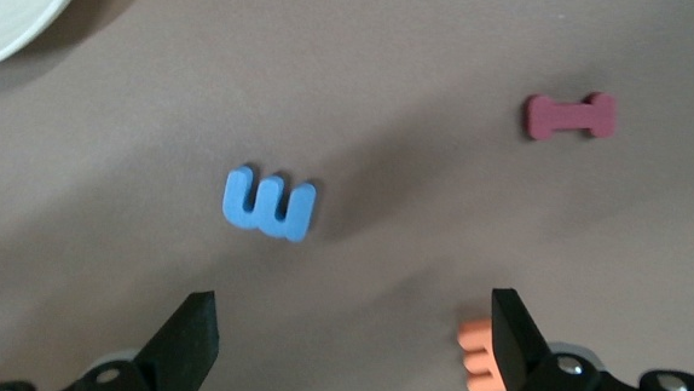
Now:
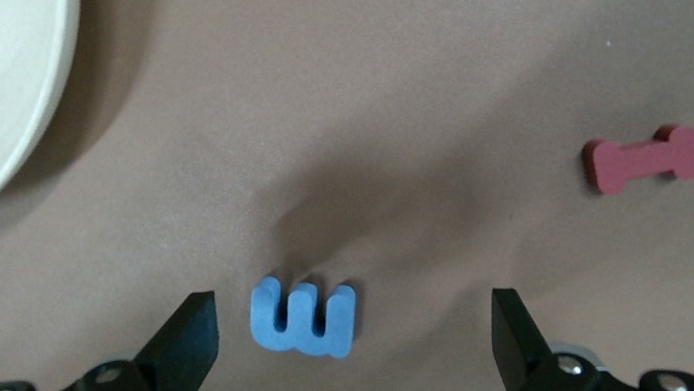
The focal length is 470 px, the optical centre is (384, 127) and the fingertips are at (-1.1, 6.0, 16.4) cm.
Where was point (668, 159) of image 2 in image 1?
[589, 119]
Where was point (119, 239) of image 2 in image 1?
[117, 113]
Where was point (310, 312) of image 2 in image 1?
[275, 200]
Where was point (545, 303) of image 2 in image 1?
[471, 223]
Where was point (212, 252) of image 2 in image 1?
[198, 137]
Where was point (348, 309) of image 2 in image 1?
[308, 202]
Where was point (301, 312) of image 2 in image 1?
[268, 199]
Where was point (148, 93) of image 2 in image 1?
out of view
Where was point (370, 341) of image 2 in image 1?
[323, 231]
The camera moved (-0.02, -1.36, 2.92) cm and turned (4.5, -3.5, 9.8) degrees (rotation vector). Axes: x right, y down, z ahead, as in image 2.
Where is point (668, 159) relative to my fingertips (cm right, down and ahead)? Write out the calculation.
Same point in image 1: (589, 119)
Lens distortion: small
Without the rotation = (589, 119) rotated by (-4.5, 3.5, -9.8) degrees = (622, 118)
Parallax in x = 622 - 668 = -46 px
Pixels from centre = 622 - 384 = 238 px
Depth = (focal length * move right - pixels from centre * move ahead) / parallax = (470 * (-0.02) - 238 * 2.92) / (-46) = (-9.4 - 694.96) / (-46) = -704.36 / (-46) = 15.3 cm
Right of the camera = (x - centre x) * depth / focal length = (668 - 384) * 15.3 / 470 = 9.2 cm
Down from the camera = (y - centre y) * depth / focal length = (159 - 127) * 15.3 / 470 = 1.0 cm
Offset = (right, down, depth) - fingertips = (9.2, 1.0, 15.3) - (-1.1, 6.0, 16.4) = (10.3, -5.0, -1.1) cm
Between the fingers? no
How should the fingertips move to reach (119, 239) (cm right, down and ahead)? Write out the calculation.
Same point in image 1: (117, 113)
Lens distortion: small
Without the rotation = (117, 113) rotated by (-4.5, 3.5, -9.8) degrees = (157, 192)
Parallax in y = 192 - 239 = -47 px
Pixels from centre = 192 - 127 = 65 px
Depth = (focal length * move down - pixels from centre * move ahead) / parallax = (470 * (-1.36) - 65 * 2.92) / (-47) = (-639.2 - 189.8) / (-47) = -829 / (-47) = 17.6 cm
Right of the camera ≈ -10.1 cm
Down from the camera ≈ 4.2 cm
Offset = (right, down, depth) - fingertips = (-10.1, 4.2, 17.6) - (-1.1, 6.0, 16.4) = (-9.0, -1.8, 1.2) cm
Between the fingers? no
